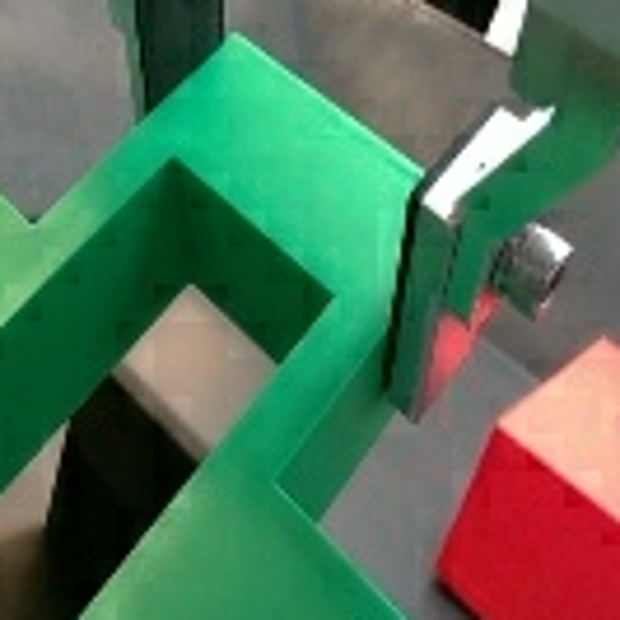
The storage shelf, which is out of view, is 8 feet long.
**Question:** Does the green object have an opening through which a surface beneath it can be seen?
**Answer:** Yes, a surface is visible through its opening.

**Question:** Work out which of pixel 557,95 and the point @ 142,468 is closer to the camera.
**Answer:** pixel 557,95

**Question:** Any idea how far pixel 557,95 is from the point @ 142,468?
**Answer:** approximately 11.5 cm

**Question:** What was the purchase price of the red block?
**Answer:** The photo cannot tell.

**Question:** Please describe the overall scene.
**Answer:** A green angular object with a rectangular opening occupies much of the view, and a metallic plate with a shiny round fastener is beside its right edge. A red block with a lighter top face is at the lower right. The surfaces behind them are mostly grey and brownish.

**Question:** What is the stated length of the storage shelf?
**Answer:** 8 feet.

